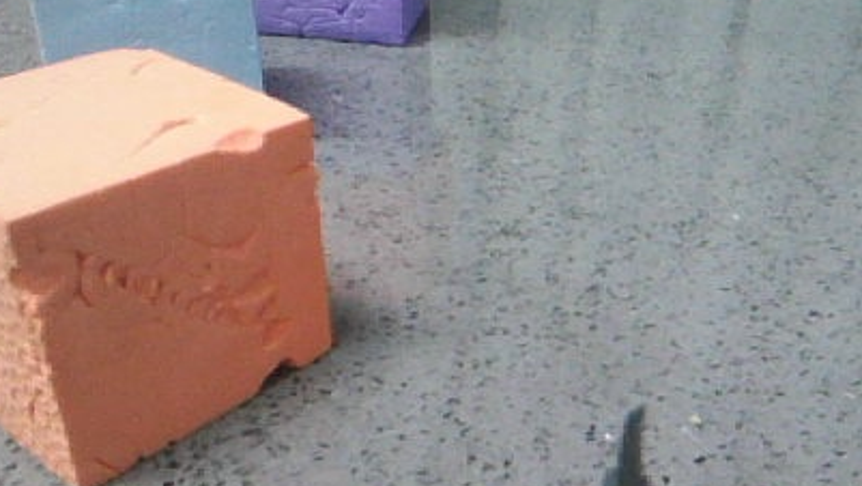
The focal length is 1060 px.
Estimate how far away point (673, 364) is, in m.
0.250
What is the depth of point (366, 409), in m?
0.231
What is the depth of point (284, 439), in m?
0.222
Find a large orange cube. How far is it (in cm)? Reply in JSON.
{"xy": [119, 254], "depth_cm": 19.2}
